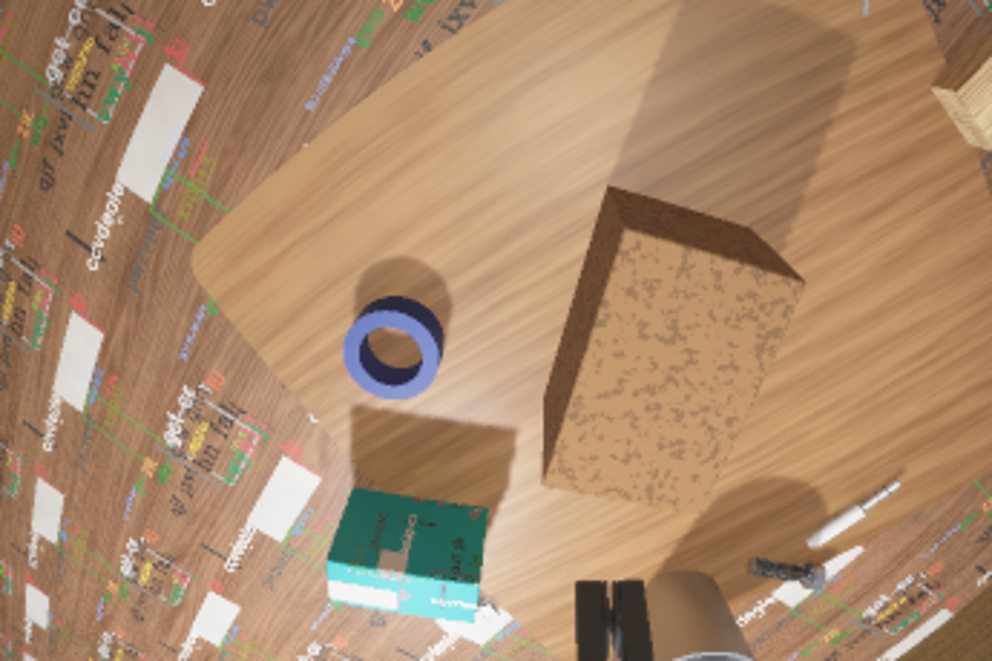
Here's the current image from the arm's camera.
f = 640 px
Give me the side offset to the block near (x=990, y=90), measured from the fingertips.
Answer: 19.0 centimetres right
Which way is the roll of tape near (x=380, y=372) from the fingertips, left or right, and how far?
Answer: 10.3 centimetres left
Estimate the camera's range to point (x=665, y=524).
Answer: Roughly 38.3 centimetres
